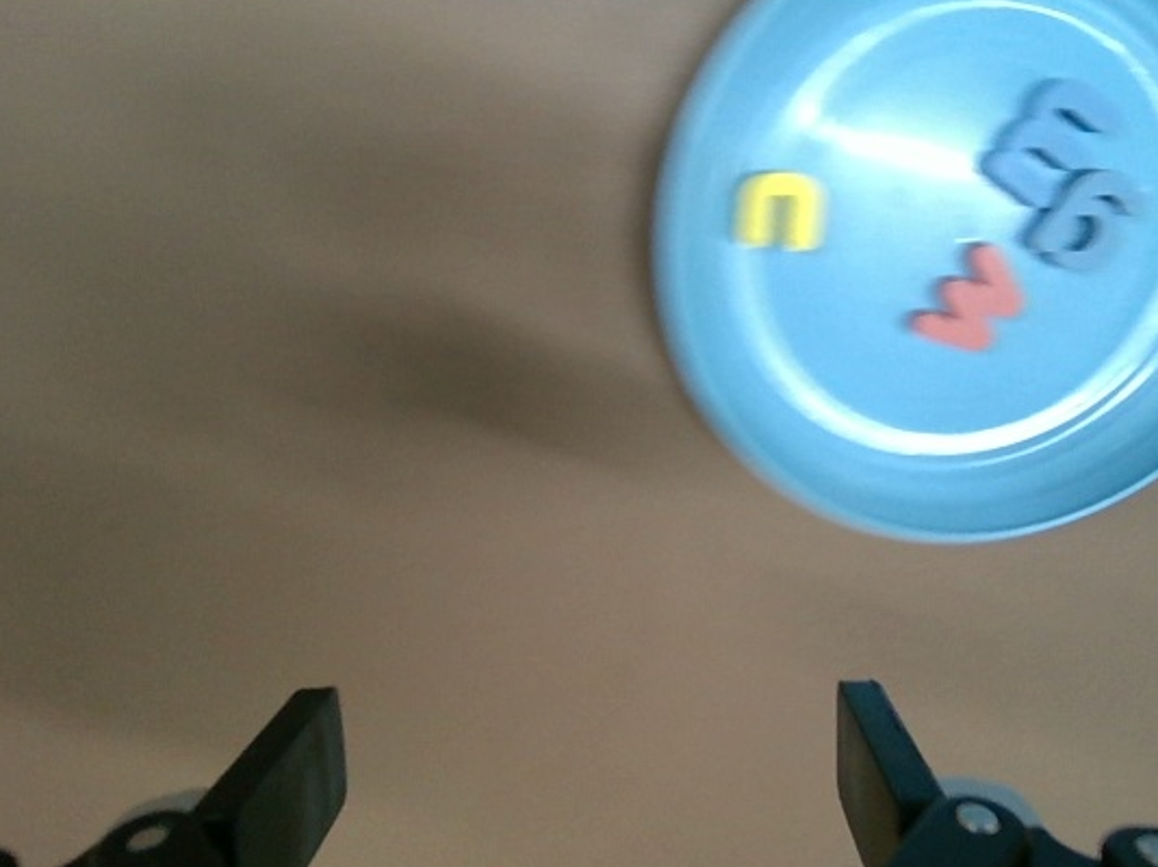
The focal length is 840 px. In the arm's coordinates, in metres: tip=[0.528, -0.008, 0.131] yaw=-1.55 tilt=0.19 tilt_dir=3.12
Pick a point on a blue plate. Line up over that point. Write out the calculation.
Blue plate: at (816, 451)
Spot straight below the gripper: (614, 445)
Offset right in the image: about 0.068 m
Offset up in the image: about 0.003 m
Image right, in the arm's axes = (cos(yaw), sin(yaw)) = (cos(-1.55), sin(-1.55)) = (0.021, -1.000)
Image up, in the arm's axes = (-sin(yaw), cos(yaw)) = (1.000, 0.021)
Move = offset right * image right + offset up * image up = 0.068 * (0.021, -1.000) + 0.003 * (1.000, 0.021) = (0.004, -0.068) m
Goal = tip + move = (0.528, -0.008) + (0.004, -0.068) = (0.532, -0.076) m
Distance to move = sqrt(0.004^2 + (-0.068)^2) = 0.068 m
Already lined up (within 0.02 m)? 0.068 >= 0.02, so no
